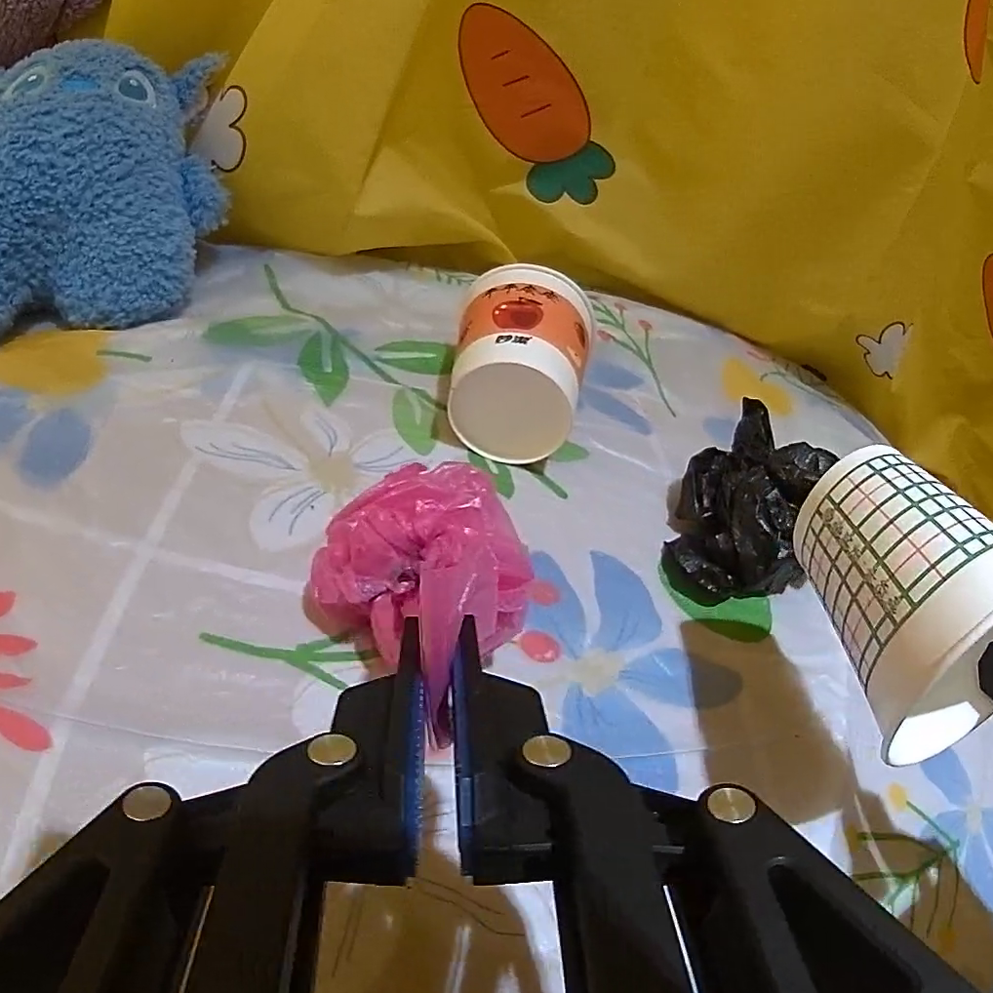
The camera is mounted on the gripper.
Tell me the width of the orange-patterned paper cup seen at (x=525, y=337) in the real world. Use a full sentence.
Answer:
The physical width of the orange-patterned paper cup seen at (x=525, y=337) comes out to 5.4 centimeters.
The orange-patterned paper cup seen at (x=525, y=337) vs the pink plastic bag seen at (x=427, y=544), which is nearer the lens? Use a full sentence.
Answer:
Out of the orange-patterned paper cup seen at (x=525, y=337) and the pink plastic bag seen at (x=427, y=544), closest to the camera is the pink plastic bag.
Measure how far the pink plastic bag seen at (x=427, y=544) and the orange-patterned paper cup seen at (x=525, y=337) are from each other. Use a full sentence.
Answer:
The actual distance between the pink plastic bag seen at (x=427, y=544) and the orange-patterned paper cup seen at (x=525, y=337) is close to 12.5 centimeters.
